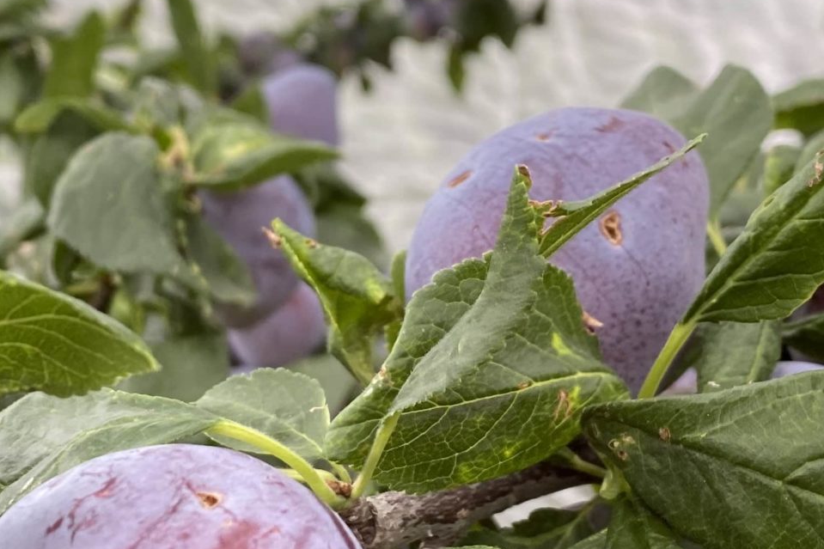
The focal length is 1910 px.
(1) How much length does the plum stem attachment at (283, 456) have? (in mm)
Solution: 15
